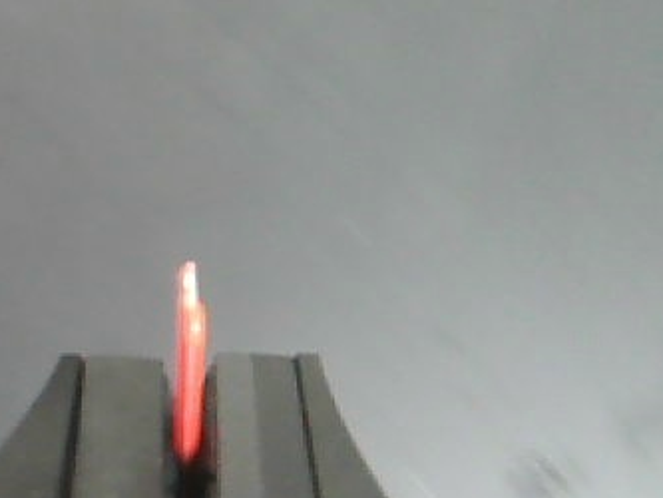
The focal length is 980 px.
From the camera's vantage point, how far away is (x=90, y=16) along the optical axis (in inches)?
10.31

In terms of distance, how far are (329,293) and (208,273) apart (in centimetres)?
3.1

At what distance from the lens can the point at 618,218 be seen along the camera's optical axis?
27.6 centimetres

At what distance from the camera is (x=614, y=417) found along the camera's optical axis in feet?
0.837

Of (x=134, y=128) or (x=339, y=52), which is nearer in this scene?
(x=134, y=128)

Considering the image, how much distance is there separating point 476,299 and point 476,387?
0.073 ft

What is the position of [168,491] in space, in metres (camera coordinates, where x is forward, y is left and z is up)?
(0.088, 0.015, -0.021)

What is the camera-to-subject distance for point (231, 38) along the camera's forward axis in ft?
0.883

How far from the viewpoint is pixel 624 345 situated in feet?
0.861

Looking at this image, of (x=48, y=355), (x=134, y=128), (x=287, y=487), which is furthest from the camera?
(x=134, y=128)

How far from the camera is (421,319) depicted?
0.829 ft

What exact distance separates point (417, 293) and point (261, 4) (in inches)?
3.64

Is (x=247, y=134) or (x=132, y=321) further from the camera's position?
(x=247, y=134)

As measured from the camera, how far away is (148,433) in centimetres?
9.5

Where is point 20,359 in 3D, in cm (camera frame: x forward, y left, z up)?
(22.6, 7.3, -2.6)

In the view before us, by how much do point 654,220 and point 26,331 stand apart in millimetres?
167

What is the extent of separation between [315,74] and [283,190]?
3.7 cm

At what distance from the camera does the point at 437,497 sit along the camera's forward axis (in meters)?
0.238

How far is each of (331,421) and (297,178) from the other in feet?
0.532

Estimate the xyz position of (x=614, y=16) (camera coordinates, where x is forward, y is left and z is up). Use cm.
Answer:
(30.2, -8.3, 6.9)

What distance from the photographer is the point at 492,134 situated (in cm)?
27.7

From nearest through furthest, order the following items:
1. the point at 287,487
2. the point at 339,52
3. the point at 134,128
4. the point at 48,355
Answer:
1. the point at 287,487
2. the point at 48,355
3. the point at 134,128
4. the point at 339,52

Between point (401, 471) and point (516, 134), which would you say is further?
point (516, 134)
